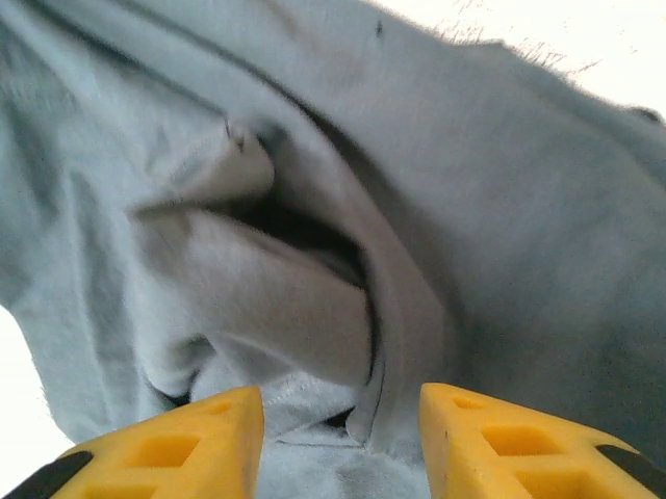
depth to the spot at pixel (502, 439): 7 cm
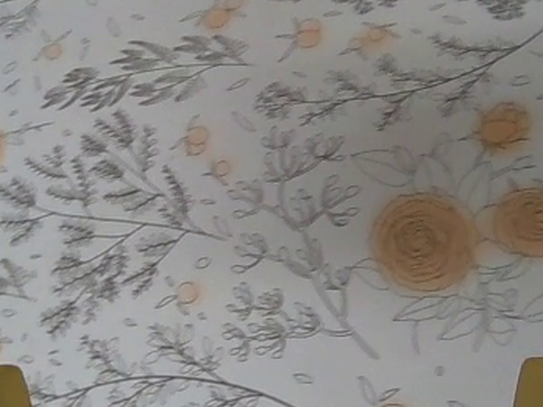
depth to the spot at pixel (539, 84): 24 cm
